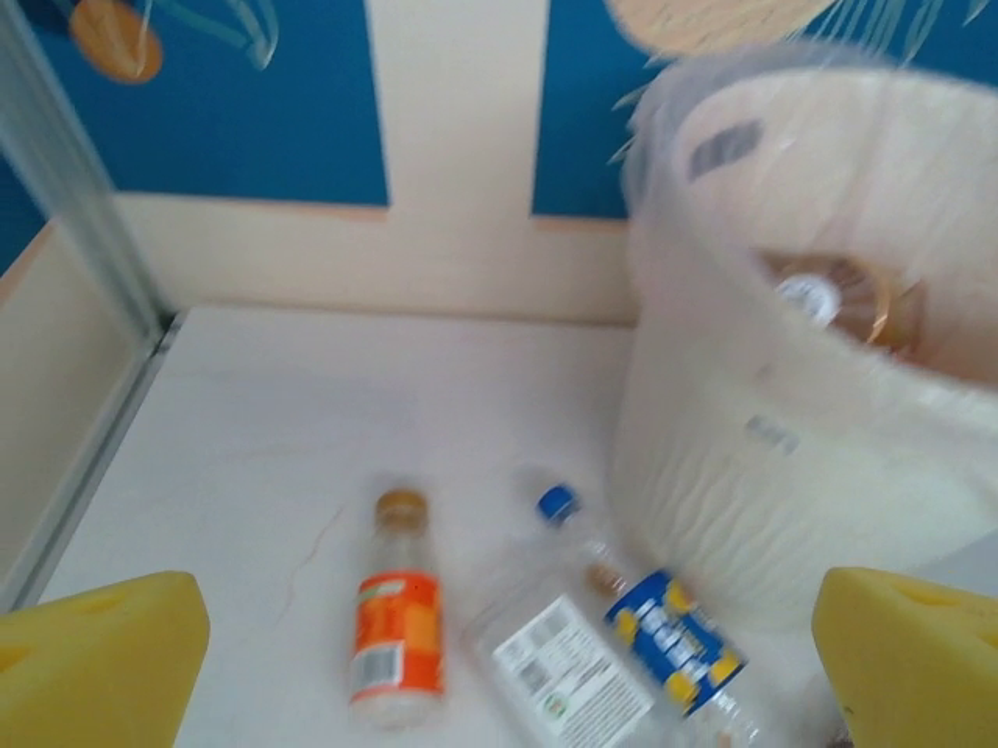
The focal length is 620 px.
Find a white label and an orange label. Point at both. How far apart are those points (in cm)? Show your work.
White label: at (587, 700), depth ≈ 36.9 cm
Orange label: at (399, 630), depth ≈ 38.1 cm
Difference in the image plane ≈ 12.1 cm
Depth difference = 38.1 - 36.9 = 1.2 cm
Total distance = sqrt(difference in the image plane^2 + depth difference^2) = sqrt(12.1^2 + 1.2^2) = 12.2 cm
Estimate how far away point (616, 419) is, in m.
0.560
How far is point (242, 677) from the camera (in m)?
0.413
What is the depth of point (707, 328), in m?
0.270
